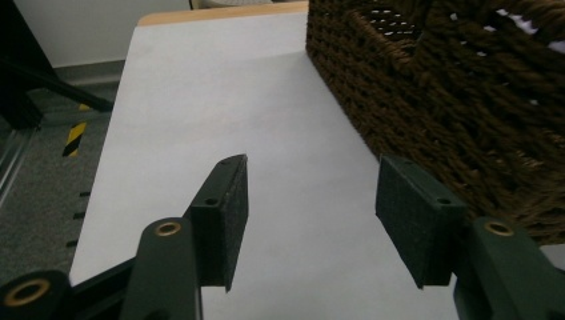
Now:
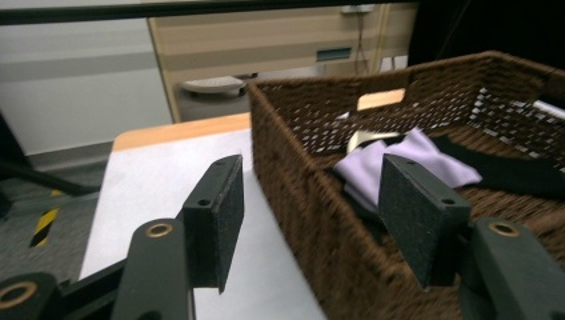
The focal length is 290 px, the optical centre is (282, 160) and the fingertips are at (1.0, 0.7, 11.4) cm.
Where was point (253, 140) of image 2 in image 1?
[310, 10]
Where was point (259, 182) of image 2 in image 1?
[314, 62]
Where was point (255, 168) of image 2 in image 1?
[308, 47]
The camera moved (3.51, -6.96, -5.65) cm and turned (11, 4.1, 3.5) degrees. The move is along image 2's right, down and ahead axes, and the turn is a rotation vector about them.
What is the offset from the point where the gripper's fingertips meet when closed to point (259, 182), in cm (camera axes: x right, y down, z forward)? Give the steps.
Same point in image 1: (314, 62)
Lens distortion: small
With the camera's turn undone = (314, 62) rotated by (-11, -4.1, -3.5) degrees = (288, 120)
Parallax in y = 120 - 182 = -62 px
Pixels from centre = 120 - 160 = -40 px
Depth = (focal length * move down - pixels from centre * move ahead) / parallax = (290 * (-6.96) - (-40) * (-5.65)) / (-62) = (-2018.4 - 226) / (-62) = -2244.4 / (-62) = 36.2 cm
Right of the camera = (x - centre x) * depth / focal length = (259 - 282) * 36.2 / 290 = -2.9 cm
Down from the camera = (y - centre y) * depth / focal length = (182 - 160) * 36.2 / 290 = 2.7 cm
Offset = (right, down, depth) - fingertips = (-2.9, 2.7, 36.2) - (1.0, 0.7, 11.4) = (-3.9, 2.0, 24.8) cm
Between the fingers? no
